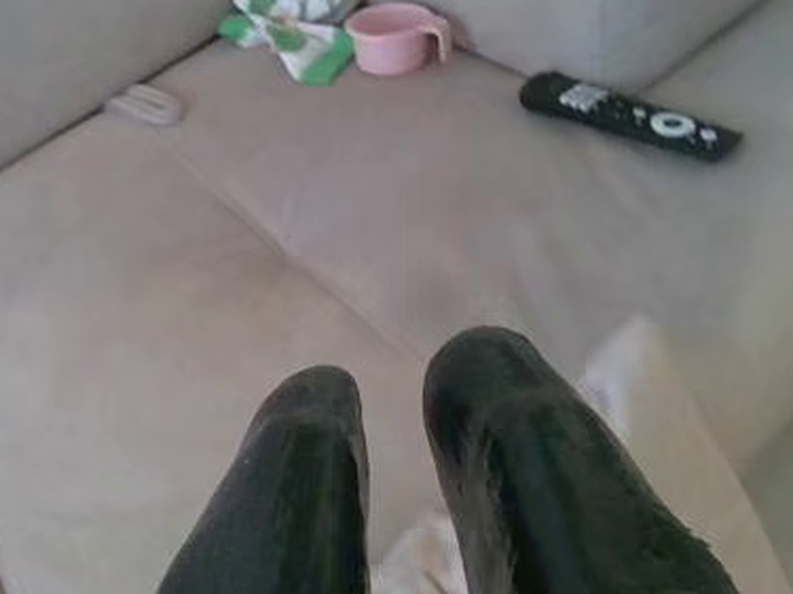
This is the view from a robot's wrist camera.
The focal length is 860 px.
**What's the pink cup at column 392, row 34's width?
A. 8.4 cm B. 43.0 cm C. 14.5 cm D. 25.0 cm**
A. 8.4 cm

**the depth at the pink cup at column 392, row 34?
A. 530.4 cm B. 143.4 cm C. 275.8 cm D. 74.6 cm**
D. 74.6 cm

